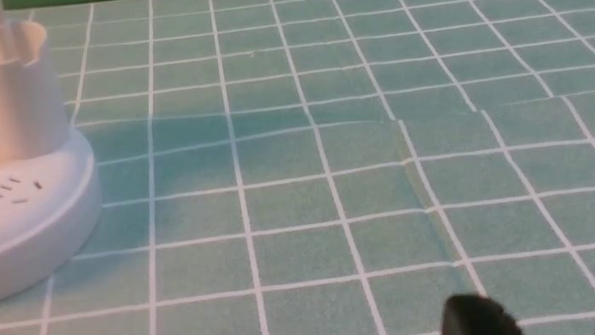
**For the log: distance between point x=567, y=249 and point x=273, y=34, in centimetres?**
approx. 27.1 cm

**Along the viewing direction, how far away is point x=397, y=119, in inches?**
approx. 18.0 in

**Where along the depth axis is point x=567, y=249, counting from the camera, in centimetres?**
approx. 36.4 cm

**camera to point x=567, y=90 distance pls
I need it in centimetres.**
approx. 47.2 cm

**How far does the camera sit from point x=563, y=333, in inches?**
approx. 12.8 in

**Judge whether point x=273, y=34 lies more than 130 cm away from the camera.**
no

